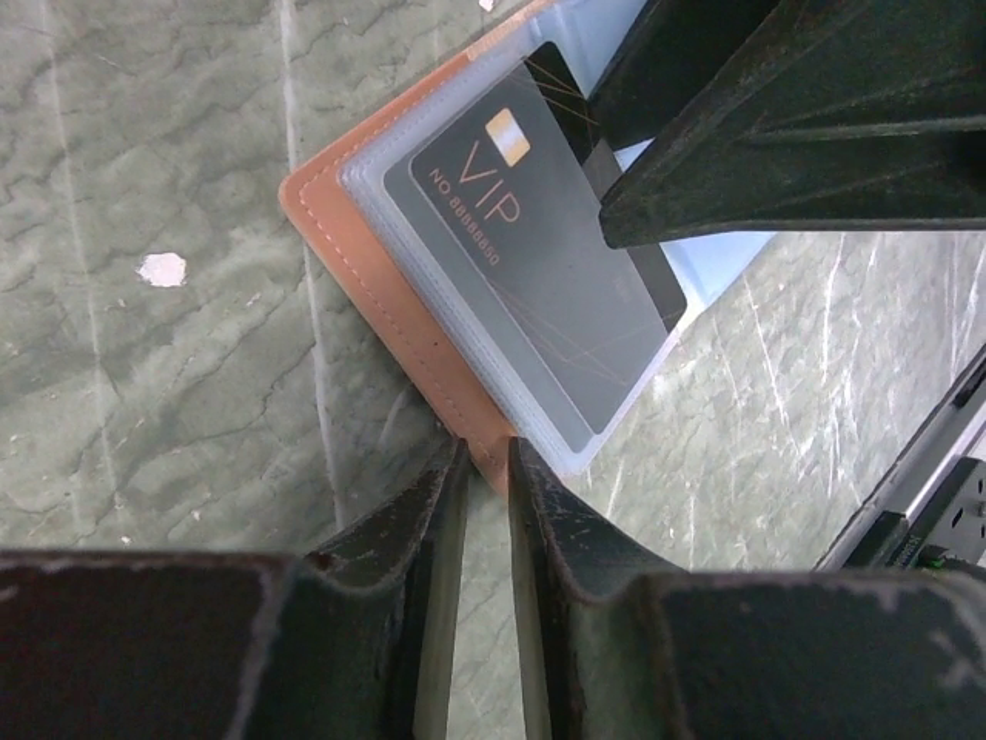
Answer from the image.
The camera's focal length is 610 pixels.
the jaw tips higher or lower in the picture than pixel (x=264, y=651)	higher
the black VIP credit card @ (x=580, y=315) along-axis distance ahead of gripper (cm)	3.0
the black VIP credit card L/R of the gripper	right
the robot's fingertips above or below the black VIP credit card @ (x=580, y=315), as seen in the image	below
